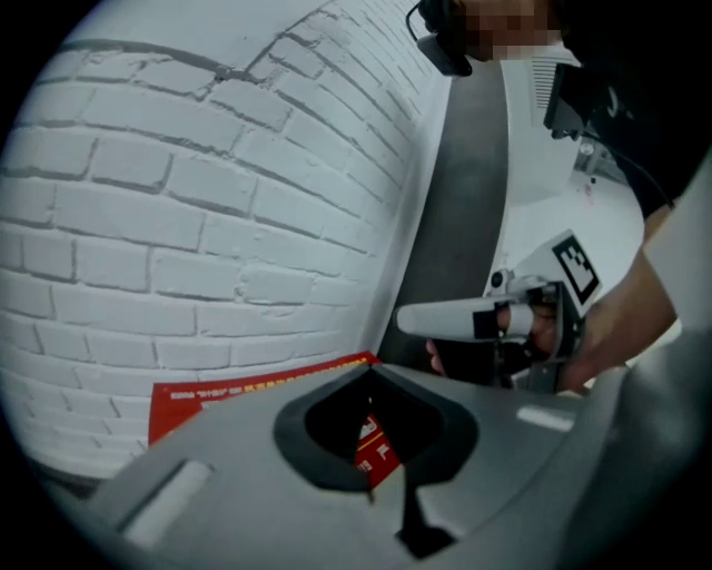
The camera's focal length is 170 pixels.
- The point at x=286, y=353 or the brick wall near x=223, y=200: which one is farther away from the camera?
[A] the brick wall near x=223, y=200
[B] the point at x=286, y=353
- [B] the point at x=286, y=353
- I need to know which of the point at x=379, y=145 and the point at x=455, y=228 is farther from the camera.
[A] the point at x=379, y=145
[B] the point at x=455, y=228
- [B] the point at x=455, y=228
- Checking: how far is the point at x=267, y=174 from my camera right now?
[A] 37.9 cm
[B] 9.3 cm
[C] 18.8 cm
- [C] 18.8 cm
- Distance of the point at x=297, y=207 from camera < 10 cm?
[A] No
[B] Yes
- [A] No
